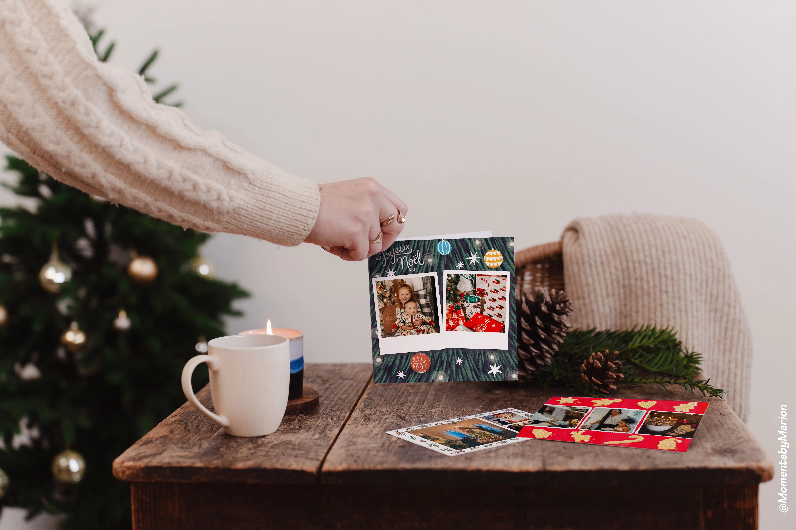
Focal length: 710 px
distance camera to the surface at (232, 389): 61 centimetres
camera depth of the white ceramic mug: 61 centimetres
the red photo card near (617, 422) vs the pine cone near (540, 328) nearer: the red photo card
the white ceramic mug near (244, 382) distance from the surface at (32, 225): 68 centimetres
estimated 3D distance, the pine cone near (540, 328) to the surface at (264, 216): 31 centimetres
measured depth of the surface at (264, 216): 66 centimetres
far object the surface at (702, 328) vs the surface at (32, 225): the surface at (32, 225)
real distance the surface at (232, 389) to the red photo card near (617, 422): 34 centimetres
